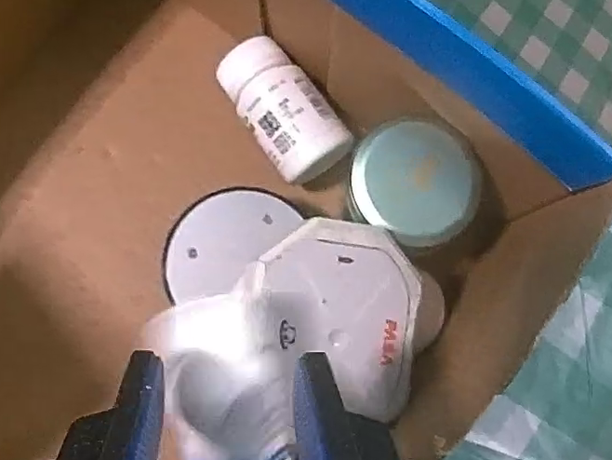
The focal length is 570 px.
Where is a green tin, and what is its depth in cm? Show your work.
Location: (413, 182)
Edges: (421, 119), (421, 256)
Size in pixels = 256 - 119 = 137 px
Real size ~ 4.4 cm
Depth = focal length * real size / size in pixels = 570 * 4.4 / 137 = 18.3 cm
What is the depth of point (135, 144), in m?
0.253
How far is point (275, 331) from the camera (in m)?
0.154
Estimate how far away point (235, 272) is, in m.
0.208
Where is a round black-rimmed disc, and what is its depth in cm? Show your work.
Location: (218, 234)
Edges: (165, 289), (271, 192)
Size in pixels = sqrt((271 - 165)**2 + (289 - 192)**2) = 144 px
Real size ~ 5.3 cm
Depth = focal length * real size / size in pixels = 570 * 5.3 / 144 = 21.0 cm
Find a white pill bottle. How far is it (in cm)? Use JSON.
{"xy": [227, 411], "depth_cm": 14.7}
